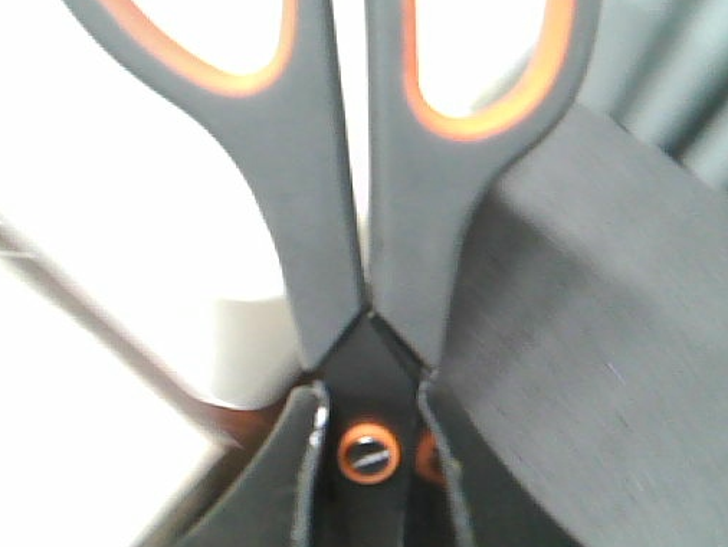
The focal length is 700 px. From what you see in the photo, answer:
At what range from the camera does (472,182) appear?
106 millimetres

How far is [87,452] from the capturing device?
0.293 metres

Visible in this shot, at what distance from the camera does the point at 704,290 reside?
0.579 metres

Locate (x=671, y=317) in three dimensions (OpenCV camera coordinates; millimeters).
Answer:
(241, 34, 557)

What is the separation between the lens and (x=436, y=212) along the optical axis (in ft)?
0.351

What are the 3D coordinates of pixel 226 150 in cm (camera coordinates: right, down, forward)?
(-2.0, -1.8, 10.1)

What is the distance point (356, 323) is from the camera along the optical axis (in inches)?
4.28

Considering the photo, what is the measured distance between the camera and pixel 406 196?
0.106 metres

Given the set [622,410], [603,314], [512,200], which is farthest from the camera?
[512,200]

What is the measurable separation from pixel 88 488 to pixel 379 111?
0.786 feet

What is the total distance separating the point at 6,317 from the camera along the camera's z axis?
320 millimetres

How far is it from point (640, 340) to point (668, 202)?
0.151m

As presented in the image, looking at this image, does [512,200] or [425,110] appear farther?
[512,200]

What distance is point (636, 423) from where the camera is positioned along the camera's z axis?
19.79 inches

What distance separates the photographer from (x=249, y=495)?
8.1cm

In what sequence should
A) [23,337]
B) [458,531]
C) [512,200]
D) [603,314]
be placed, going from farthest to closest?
[512,200] → [603,314] → [23,337] → [458,531]

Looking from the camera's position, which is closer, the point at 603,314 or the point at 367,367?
the point at 367,367

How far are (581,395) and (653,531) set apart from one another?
0.095 m

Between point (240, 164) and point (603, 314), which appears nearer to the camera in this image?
point (240, 164)

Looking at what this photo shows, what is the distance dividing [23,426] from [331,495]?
0.235m

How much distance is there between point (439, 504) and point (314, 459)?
0.017 metres

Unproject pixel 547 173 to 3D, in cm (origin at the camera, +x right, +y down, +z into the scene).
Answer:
(15.9, -8.7, 60.8)
